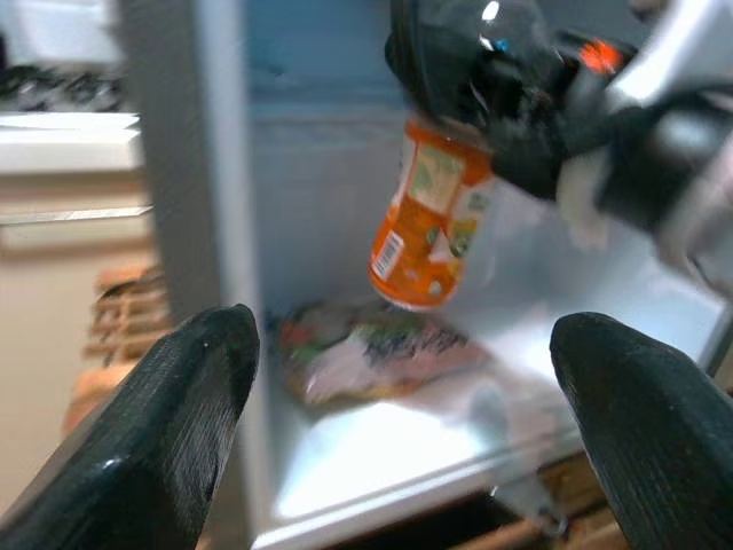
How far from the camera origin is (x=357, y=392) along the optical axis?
0.32 meters

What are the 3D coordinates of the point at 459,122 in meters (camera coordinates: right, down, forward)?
(0.037, -0.064, 0.192)

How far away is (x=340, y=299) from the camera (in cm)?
40.4

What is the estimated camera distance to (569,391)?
0.311 feet

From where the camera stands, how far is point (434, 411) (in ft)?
1.09

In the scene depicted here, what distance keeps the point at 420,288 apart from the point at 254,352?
17.2 centimetres

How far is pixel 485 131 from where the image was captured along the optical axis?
186 mm

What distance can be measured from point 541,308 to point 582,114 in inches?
13.34

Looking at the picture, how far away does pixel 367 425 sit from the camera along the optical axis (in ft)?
1.04

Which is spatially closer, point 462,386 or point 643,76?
point 643,76

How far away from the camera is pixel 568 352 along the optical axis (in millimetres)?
94

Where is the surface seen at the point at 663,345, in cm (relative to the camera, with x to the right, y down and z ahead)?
(4.8, 1.1, 7.5)

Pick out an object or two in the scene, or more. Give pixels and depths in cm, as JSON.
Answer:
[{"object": "orange label", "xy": [431, 218], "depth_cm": 24.3}, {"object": "flat food packet", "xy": [368, 351], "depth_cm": 33.1}]

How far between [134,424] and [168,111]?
11.2cm

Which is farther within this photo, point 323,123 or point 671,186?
point 323,123

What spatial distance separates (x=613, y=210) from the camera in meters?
0.17

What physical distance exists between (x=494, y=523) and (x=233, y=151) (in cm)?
28.9

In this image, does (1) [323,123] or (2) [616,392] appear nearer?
(2) [616,392]
